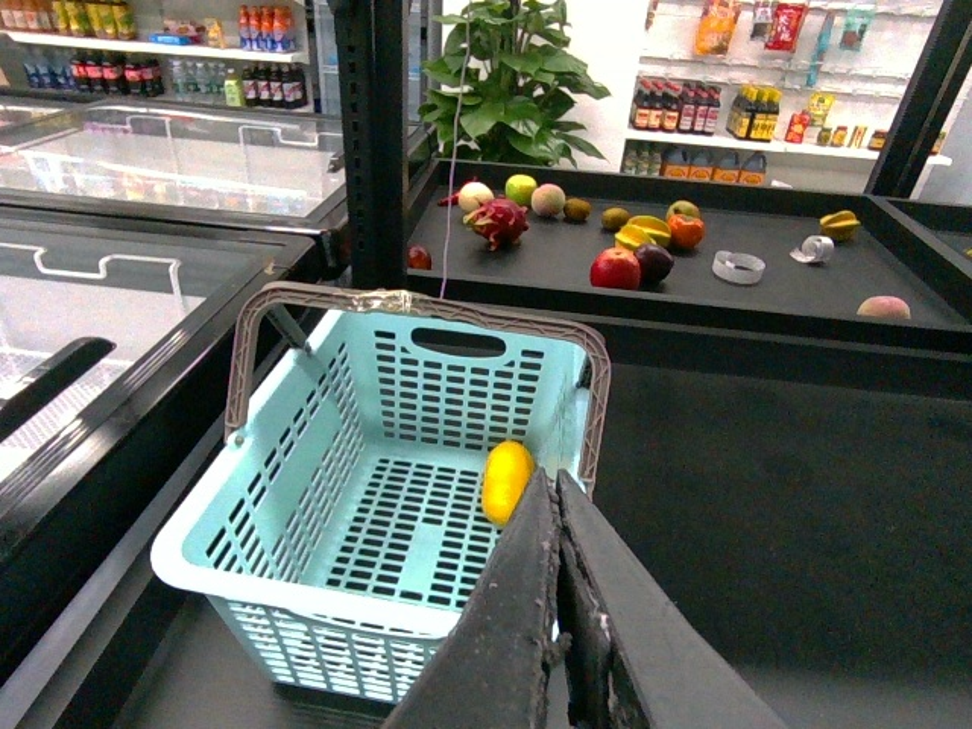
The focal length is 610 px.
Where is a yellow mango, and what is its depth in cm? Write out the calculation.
Pixel: (506, 477)
Opposite edges: (486, 516), (521, 442)
Span in pixels = √((521 − 486)² + (516 − 442)²) = 82 px
Real span ≈ 9.6 cm
Distance = focal length × real span / span in pixels = 610 × 9.6 / 82 = 71.4 cm
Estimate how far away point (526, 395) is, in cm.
71.0
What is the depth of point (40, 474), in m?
0.488
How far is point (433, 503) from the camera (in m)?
0.701
